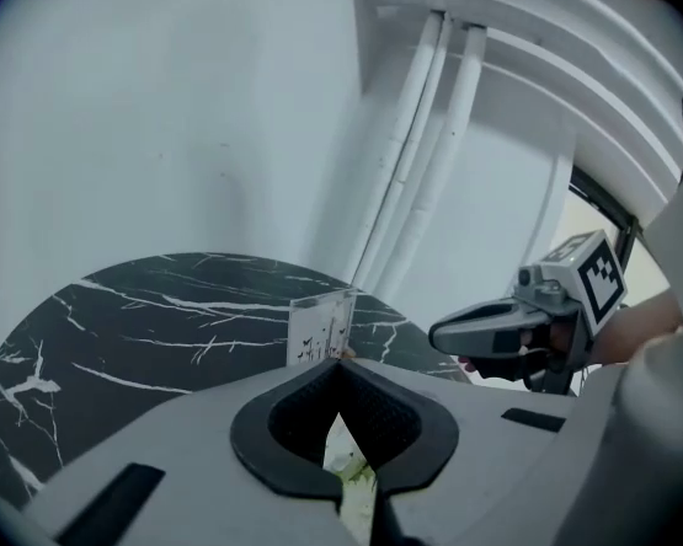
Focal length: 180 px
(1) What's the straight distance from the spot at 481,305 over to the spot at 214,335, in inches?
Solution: 13.9 in
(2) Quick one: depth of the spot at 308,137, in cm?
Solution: 59.3 cm
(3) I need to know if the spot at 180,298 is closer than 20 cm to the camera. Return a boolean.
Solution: false
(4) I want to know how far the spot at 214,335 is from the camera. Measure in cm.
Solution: 23.4 cm
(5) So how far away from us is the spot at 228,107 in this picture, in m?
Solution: 0.311 m
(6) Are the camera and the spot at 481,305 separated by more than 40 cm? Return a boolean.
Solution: false
